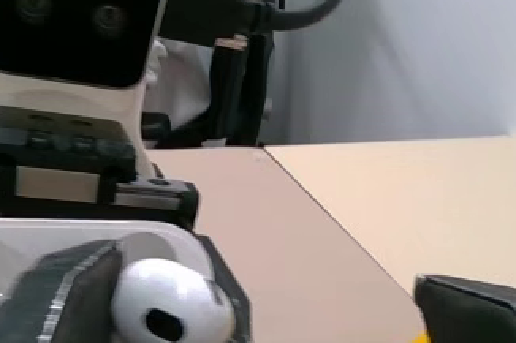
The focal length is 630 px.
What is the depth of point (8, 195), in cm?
14.3
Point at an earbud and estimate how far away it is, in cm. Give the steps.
Location: (173, 315)
Edge pixels: (124, 341), (233, 321)
Size in pixels = sqrt((233 - 124)**2 + (341 - 321)**2) = 111 px
Actual size ~ 1.7 cm
Distance = focal length * actual size / size in pixels = 630 * 1.7 / 111 = 9.6 cm
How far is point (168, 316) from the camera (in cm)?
9.2
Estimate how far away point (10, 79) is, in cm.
14.9
